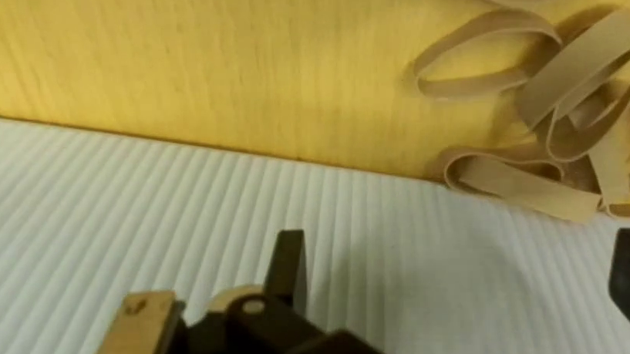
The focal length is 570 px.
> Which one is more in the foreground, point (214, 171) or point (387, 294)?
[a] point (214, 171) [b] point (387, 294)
b
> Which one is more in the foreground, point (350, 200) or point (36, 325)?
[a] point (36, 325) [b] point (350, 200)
a
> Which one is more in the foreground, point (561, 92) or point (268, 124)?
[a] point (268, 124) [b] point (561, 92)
b
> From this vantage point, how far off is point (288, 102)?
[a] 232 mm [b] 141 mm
a
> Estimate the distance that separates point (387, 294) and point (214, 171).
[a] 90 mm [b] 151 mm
a
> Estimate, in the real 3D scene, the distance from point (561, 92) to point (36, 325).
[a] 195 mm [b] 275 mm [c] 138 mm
a
